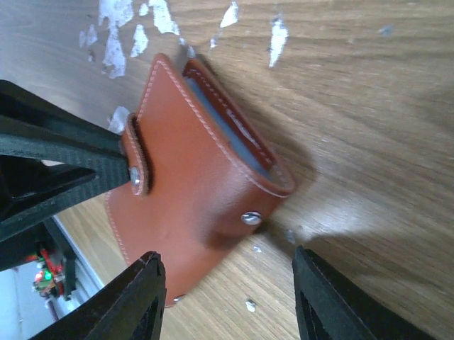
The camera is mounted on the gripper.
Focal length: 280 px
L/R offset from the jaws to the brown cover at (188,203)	left 1.6 cm
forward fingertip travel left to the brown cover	2.1 cm
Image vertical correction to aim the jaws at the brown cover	up
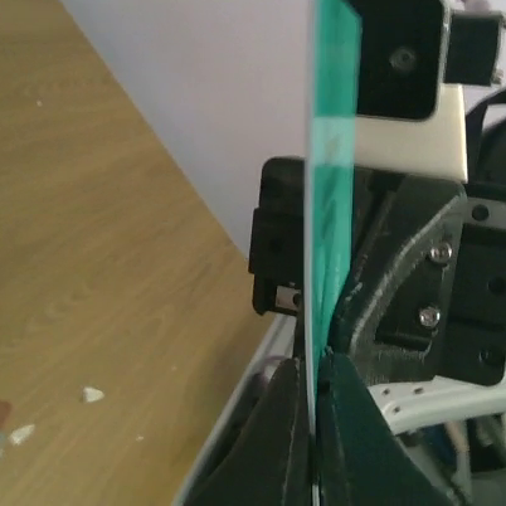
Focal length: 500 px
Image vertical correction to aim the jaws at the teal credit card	up
